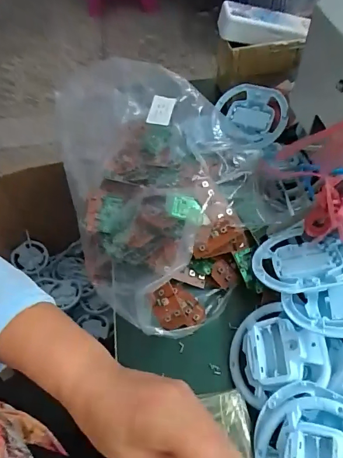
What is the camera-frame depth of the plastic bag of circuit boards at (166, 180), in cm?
49.7
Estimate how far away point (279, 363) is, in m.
0.368
